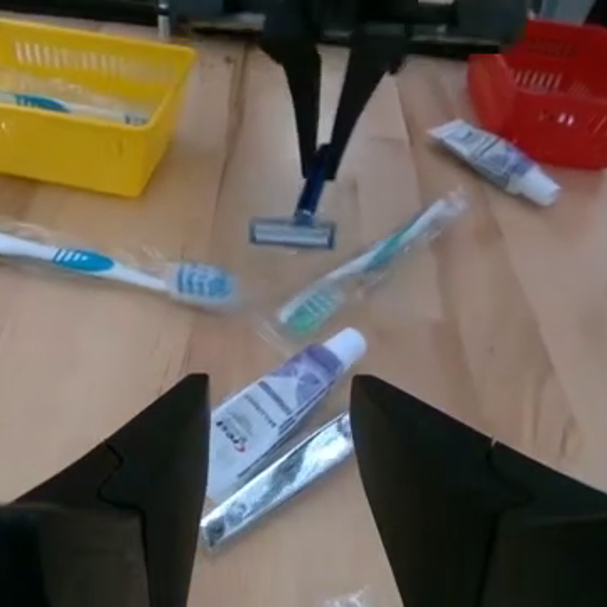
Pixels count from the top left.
Question: A person facing toward the camera: which side of the white tube @ (277, 400) is the blue-and-white toothbrush @ (100, 267) on for them, right or left?
[1] right
[2] left
Answer: [1]

Question: For the white tube @ (277, 400) to have a smaller x coordinate than the blue-and-white toothbrush @ (100, 267), which way must the x-axis increase across the image: left or right?
[1] right
[2] left
Answer: [2]

Question: Sweeping a ruler's edge top-to-bottom across the picture, which object does it meet first, the silvery tube @ (279, 481) or the razor @ (304, 201)?
[1] the silvery tube
[2] the razor
Answer: [2]

Question: If the screen darkens row by row starting at the top, which of the silvery tube @ (279, 481) or the blue-and-white toothbrush @ (100, 267) goes dark first?
[1] the blue-and-white toothbrush
[2] the silvery tube
Answer: [1]

